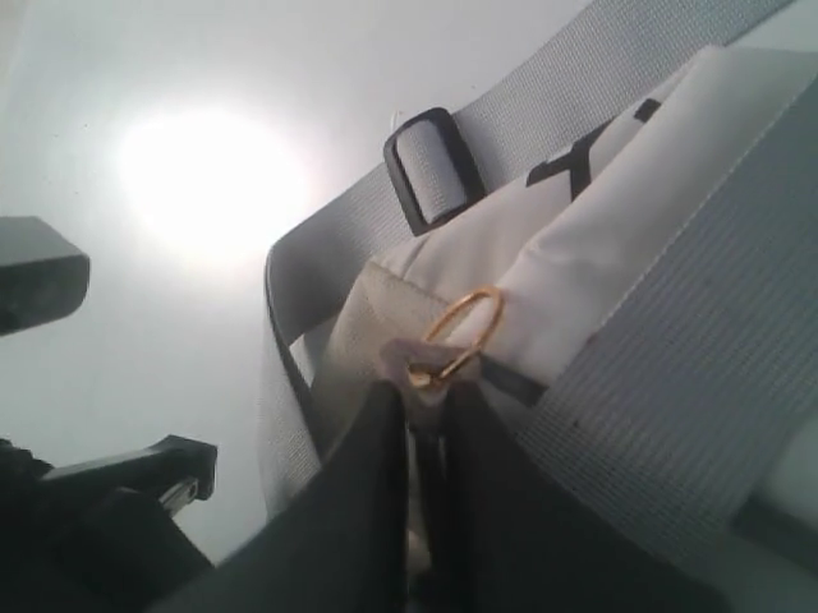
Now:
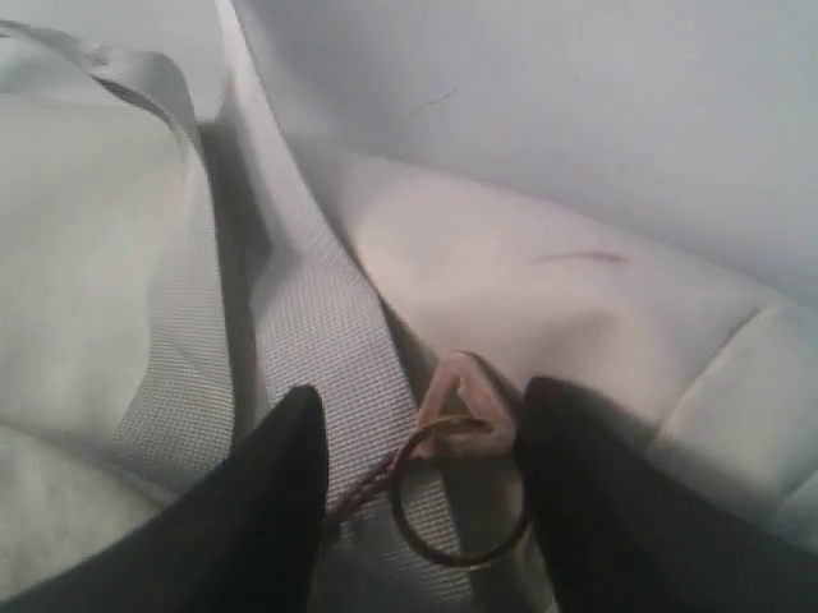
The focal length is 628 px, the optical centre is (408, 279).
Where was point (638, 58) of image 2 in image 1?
out of view
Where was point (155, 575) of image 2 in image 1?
on the gripper
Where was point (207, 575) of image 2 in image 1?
on the gripper
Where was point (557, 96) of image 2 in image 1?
out of view
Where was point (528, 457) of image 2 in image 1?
on the gripper
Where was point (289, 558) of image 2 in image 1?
on the gripper
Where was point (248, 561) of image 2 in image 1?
on the gripper
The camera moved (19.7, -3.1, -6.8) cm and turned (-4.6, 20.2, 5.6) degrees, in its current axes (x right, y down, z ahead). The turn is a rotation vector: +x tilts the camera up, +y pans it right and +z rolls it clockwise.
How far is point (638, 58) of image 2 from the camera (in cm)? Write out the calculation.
In image 1: out of view, so can't triangulate
Estimated depth ≈ 15.6 cm
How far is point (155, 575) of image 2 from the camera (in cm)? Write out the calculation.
In image 1: it moves with the camera, so can't triangulate
Estimated depth ≈ 6.4 cm
